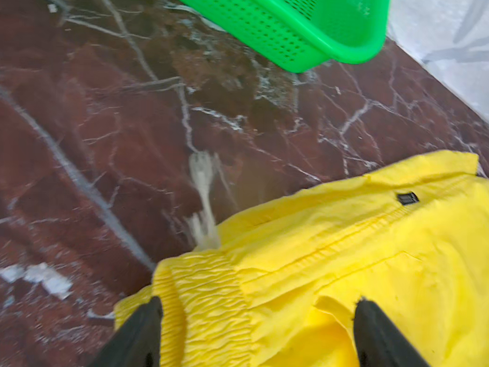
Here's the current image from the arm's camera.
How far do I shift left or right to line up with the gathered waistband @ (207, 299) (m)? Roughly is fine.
Left 0.03 metres
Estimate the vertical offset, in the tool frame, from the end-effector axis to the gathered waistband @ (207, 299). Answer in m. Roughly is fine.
Down 0.08 metres
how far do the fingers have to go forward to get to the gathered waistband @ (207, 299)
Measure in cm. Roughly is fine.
7 centimetres
